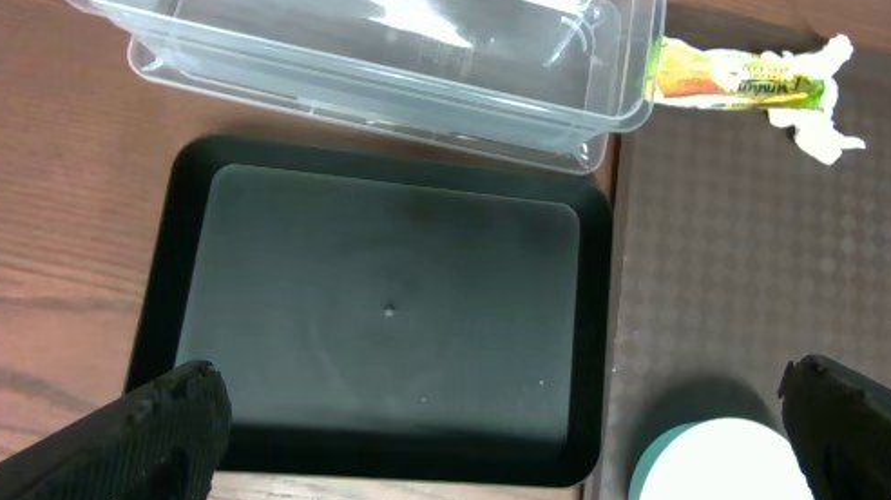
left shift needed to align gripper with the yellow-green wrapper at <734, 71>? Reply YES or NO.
NO
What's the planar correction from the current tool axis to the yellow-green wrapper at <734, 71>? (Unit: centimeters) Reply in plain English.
Aligning the claw with the yellow-green wrapper at <734, 71> in the gripper's frame takes 17.6 centimeters right and 4.7 centimeters down.
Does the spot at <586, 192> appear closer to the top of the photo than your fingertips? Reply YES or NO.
YES.
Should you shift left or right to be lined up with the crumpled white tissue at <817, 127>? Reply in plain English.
Compared with the jaws, the crumpled white tissue at <817, 127> is off to the right.
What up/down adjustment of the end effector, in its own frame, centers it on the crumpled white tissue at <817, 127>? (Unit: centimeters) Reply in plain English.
The up/down move of the end effector in its own frame that lines it up with the crumpled white tissue at <817, 127> is 8.6 centimeters down.
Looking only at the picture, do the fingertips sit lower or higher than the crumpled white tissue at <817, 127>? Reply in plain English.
In the picture, the fingertips appear lower than the crumpled white tissue at <817, 127>.
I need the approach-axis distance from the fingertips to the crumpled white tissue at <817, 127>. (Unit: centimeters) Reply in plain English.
The approach-axis offset between the TCP and the crumpled white tissue at <817, 127> is 34.7 centimeters.
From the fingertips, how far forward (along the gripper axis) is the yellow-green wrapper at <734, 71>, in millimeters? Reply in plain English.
The axial distance from the jaws to the yellow-green wrapper at <734, 71> is 361 millimeters.
